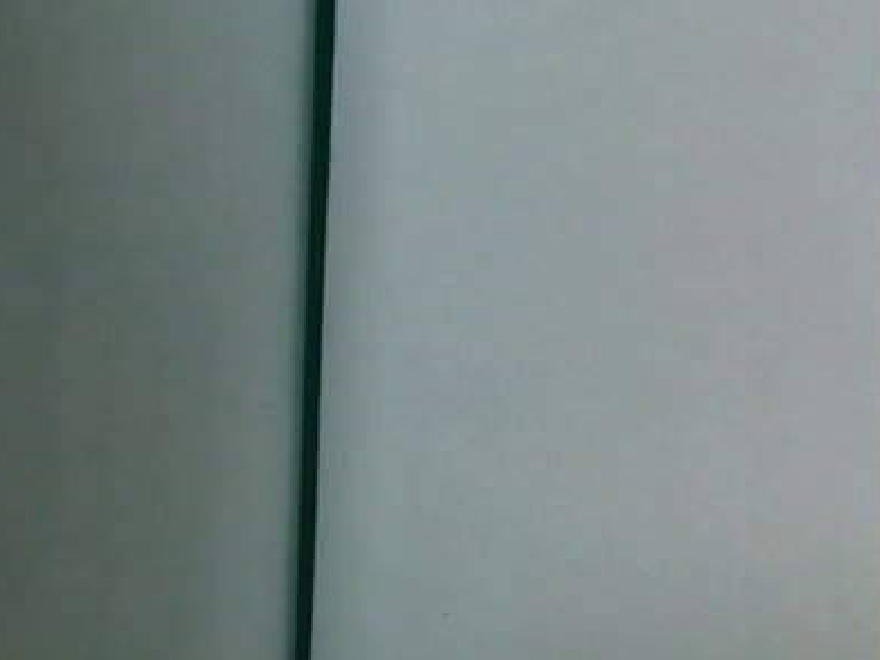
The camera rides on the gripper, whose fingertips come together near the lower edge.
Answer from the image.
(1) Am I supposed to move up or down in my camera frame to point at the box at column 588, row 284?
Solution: up
